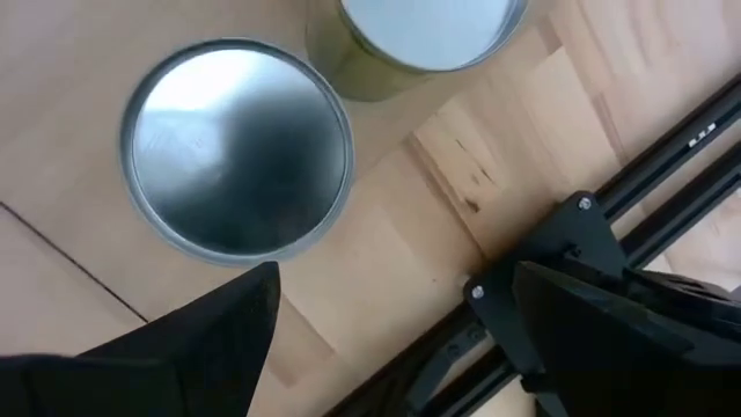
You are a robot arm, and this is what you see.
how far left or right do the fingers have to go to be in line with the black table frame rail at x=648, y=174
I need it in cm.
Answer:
Right: 21.6 cm
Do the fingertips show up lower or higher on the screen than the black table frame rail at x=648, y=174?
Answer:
Lower
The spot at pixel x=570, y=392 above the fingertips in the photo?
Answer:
No
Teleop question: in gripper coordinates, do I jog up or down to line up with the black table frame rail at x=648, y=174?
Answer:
Down
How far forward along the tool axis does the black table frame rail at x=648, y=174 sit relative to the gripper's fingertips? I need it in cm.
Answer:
Approximately 19.5 cm
